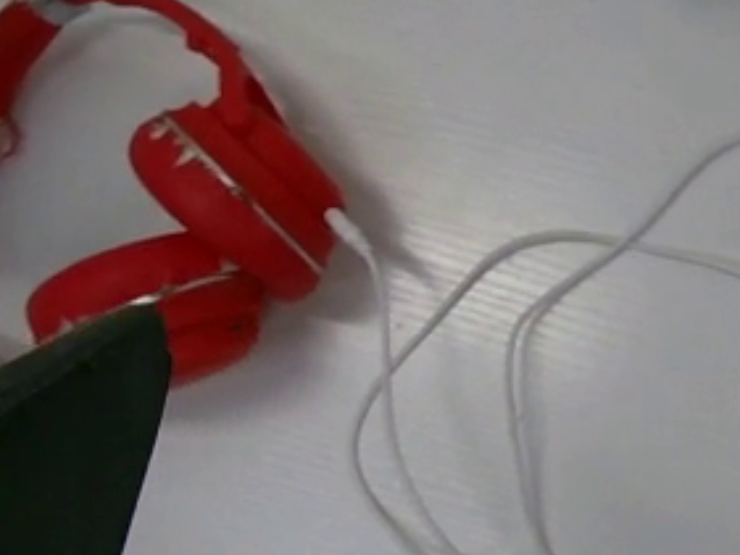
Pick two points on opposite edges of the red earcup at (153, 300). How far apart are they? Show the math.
Physical size: about 7.4 cm
Edge pixels: (62, 272), (256, 332)
Size in pixels = sqrt((256 - 62)^2 + (332 - 272)^2) = 203 px
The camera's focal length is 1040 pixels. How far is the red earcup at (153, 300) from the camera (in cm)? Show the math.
Distance = focal length * physical size / size in pixels = 1040 * 7.4 / 203 = 37.9 cm
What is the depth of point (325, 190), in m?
0.38
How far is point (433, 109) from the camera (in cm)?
42.5
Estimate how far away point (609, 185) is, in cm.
40.6
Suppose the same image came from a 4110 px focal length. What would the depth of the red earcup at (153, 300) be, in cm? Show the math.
Distance = focal length * physical size / size in pixels = 4110 * 7.4 / 203 = 149.8 cm
